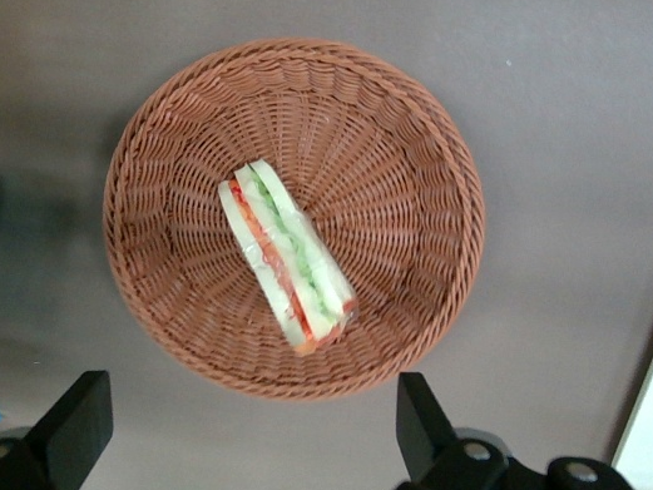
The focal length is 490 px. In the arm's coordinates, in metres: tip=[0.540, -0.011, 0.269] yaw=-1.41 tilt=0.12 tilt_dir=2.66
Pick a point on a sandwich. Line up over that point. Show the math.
Sandwich: pixel (285, 255)
Going straight down, the gripper lands at: (294, 226)
Error right in the image ~ -0.006 m
Error up in the image ~ -0.016 m
Image right, in the arm's axes = (cos(yaw), sin(yaw)) = (cos(-1.41), sin(-1.41)) = (0.160, -0.987)
Image up, in the arm's axes = (-sin(yaw), cos(yaw)) = (0.987, 0.160)
Move = error right * image right + error up * image up = -0.006 * (0.160, -0.987) + (-0.016) * (0.987, 0.160) = (-0.017, 0.003) m
Target = tip + move = (0.540, -0.011) + (-0.017, 0.003) = (0.523, -0.008) m
Length of the move = sqrt((-0.017)**2 + 0.003**2) = 0.017 m
Lined up before moving (within 0.02 m)? 0.017 < 0.02, so yes
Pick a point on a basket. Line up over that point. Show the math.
Basket: pixel (415, 142)
Going straight down, the gripper lands at: (294, 226)
Error right in the image ~ 0.090 m
Error up in the image ~ 0.055 m
Image right, in the arm's axes = (cos(yaw), sin(yaw)) = (cos(-1.41), sin(-1.41)) = (0.160, -0.987)
Image up, in the arm's axes = (-sin(yaw), cos(yaw)) = (0.987, 0.160)
Move = error right * image right + error up * image up = 0.090 * (0.160, -0.987) + 0.055 * (0.987, 0.160) = (0.069, -0.080) m
Target = tip + move = (0.540, -0.011) + (0.069, -0.080) = (0.609, -0.091) m
Length of the move = sqrt(0.069**2 + (-0.080)**2) = 0.106 m
Lined up before moving (within 0.02 m)? 0.106 >= 0.02, so no
